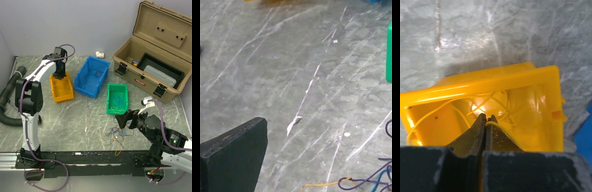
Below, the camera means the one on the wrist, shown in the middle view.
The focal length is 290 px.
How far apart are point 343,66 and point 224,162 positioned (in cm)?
31.1

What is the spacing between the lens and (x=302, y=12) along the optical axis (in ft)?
1.572

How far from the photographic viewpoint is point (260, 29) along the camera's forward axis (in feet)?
1.702

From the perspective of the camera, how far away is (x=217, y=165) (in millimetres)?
105

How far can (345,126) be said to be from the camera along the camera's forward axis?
366mm

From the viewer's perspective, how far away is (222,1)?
1.995 feet

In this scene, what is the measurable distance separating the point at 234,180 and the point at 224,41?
47.3 cm

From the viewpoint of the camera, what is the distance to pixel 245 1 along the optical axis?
1.876 feet

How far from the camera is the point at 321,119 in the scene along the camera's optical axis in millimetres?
389

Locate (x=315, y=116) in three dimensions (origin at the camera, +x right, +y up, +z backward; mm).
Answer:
(28, -27, -396)

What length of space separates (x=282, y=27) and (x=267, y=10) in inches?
2.37

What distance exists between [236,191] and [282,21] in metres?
0.412

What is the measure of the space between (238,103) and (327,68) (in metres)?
0.158

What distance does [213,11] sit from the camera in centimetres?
61.2

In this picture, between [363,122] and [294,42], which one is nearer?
[363,122]

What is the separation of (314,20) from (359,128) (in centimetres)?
19.8

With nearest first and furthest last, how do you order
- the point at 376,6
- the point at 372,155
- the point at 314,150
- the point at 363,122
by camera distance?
the point at 372,155, the point at 363,122, the point at 314,150, the point at 376,6

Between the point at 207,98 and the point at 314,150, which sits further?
the point at 207,98

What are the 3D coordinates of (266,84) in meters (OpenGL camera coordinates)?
(-0.043, 0.018, -0.466)

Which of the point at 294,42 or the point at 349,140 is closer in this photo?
the point at 349,140

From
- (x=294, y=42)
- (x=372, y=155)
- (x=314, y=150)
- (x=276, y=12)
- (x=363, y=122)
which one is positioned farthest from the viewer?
(x=276, y=12)

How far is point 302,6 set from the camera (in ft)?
1.589

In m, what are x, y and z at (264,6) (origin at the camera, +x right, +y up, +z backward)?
(-0.053, 0.161, -0.535)
